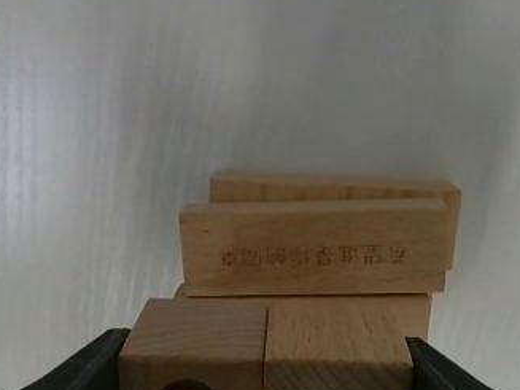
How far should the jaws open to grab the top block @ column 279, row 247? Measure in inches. The top block @ column 279, row 247 is approximately 1.0in in width.
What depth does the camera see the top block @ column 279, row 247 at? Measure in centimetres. The top block @ column 279, row 247 lies at roughly 17.9cm from the camera.
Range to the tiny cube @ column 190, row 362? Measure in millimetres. The distance between the lens and the tiny cube @ column 190, row 362 is 128mm.
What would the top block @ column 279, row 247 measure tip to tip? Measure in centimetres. The true length of the top block @ column 279, row 247, not its pixel size, is 7.5cm.
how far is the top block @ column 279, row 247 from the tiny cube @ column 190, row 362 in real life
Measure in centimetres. The distance of the tiny cube @ column 190, row 362 from the top block @ column 279, row 247 is about 6.0cm.
